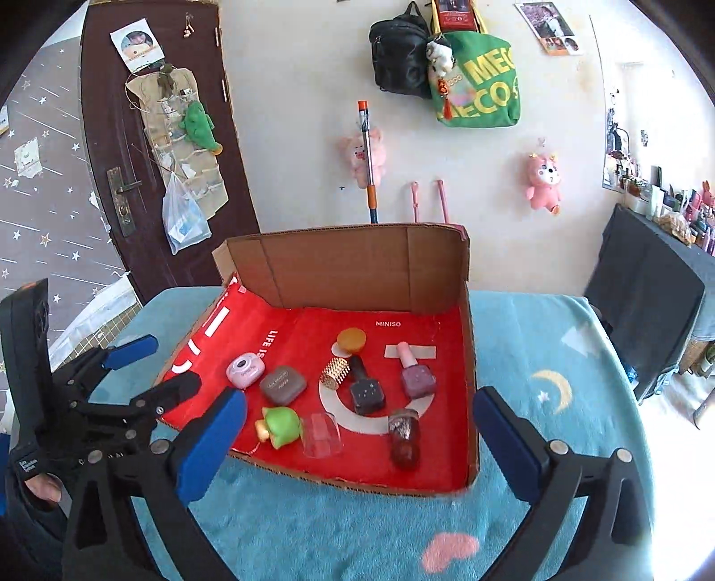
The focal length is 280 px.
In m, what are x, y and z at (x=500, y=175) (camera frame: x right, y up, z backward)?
(0.589, 0.557, -0.923)

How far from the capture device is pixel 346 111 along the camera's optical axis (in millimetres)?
936

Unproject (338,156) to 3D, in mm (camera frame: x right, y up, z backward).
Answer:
(-86, 687, -1083)

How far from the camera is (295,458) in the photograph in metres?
0.24

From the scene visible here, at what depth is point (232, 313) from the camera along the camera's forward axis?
0.40 m

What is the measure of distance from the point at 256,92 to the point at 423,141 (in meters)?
0.84

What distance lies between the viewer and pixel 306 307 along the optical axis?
1.429 ft

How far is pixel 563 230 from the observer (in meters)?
0.95

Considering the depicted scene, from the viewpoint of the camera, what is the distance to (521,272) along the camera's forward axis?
1156 millimetres

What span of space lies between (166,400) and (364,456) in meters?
0.19

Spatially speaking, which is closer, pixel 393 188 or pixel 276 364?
pixel 276 364

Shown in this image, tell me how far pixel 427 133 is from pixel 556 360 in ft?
3.27

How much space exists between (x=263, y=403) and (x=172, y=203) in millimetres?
943

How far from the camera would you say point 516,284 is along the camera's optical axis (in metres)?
1.20

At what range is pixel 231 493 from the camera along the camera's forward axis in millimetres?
216

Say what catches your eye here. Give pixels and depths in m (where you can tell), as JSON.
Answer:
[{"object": "blue towel", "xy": [340, 528], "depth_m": 0.187}, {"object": "box", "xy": [358, 268], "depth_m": 0.374}, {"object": "dark door", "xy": [148, 134]}, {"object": "orange cap", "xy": [351, 338], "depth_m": 0.354}]

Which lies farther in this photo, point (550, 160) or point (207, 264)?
point (207, 264)

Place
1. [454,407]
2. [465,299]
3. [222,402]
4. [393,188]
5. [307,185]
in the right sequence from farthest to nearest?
[307,185] → [393,188] → [465,299] → [454,407] → [222,402]
